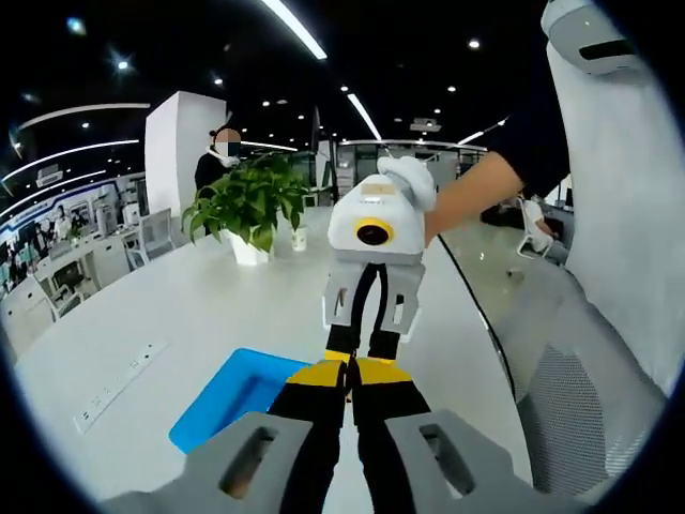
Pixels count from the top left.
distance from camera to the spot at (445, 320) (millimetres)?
About 385 mm.
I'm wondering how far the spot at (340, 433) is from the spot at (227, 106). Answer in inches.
About 178.9 in.
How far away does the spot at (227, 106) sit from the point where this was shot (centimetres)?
About 295.6 cm.
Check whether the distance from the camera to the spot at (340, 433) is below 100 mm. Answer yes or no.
No.
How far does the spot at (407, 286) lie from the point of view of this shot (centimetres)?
About 18.1 cm.
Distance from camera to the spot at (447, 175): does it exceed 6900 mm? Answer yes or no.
No.
